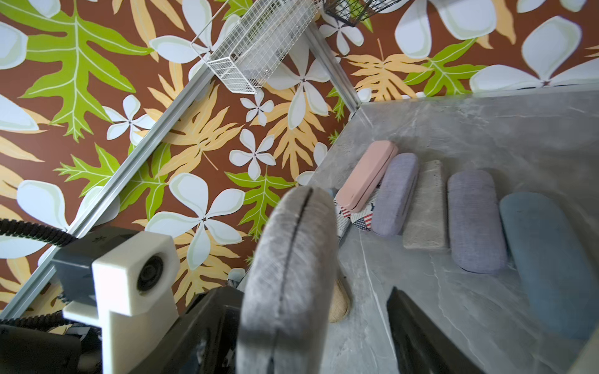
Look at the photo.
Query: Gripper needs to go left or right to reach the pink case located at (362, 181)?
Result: right
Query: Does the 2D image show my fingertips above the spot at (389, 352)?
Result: yes
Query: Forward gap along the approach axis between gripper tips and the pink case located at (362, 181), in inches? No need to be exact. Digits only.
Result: 13
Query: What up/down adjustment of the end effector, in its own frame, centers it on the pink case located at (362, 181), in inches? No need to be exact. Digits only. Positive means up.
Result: -4
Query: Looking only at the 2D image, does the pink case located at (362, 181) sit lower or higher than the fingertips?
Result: higher
